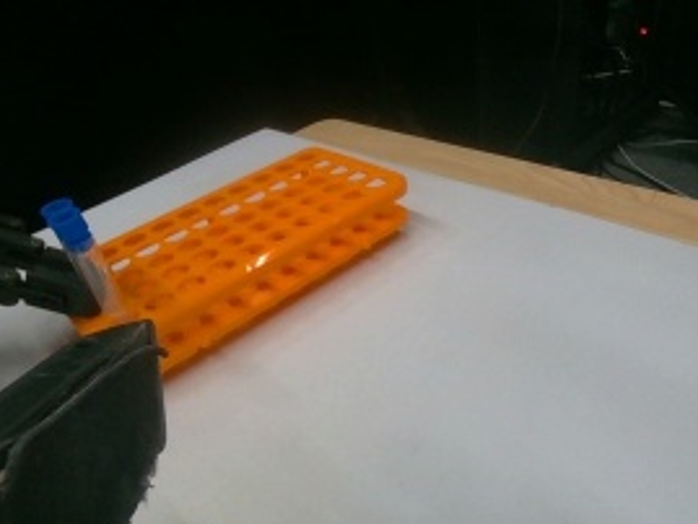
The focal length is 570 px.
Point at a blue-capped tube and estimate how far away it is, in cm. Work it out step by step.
Position in the image: (63, 216)
Edges: (53, 200), (123, 312)
Apparent size = sqrt((123 - 53)^2 + (312 - 200)^2) = 132 px
True size ≈ 7.0 cm
Distance = focal length * true size / apparent size = 570 * 7.0 / 132 = 30.2 cm
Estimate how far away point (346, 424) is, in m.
0.30
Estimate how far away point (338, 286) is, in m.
0.41
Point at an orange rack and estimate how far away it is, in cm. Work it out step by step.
Position in the image: (250, 242)
Edges: (85, 333), (398, 176)
Apparent size = sqrt((398 - 85)^2 + (333 - 176)^2) = 350 px
True size ≈ 23.7 cm
Distance = focal length * true size / apparent size = 570 * 23.7 / 350 = 38.6 cm
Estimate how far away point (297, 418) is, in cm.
31.2
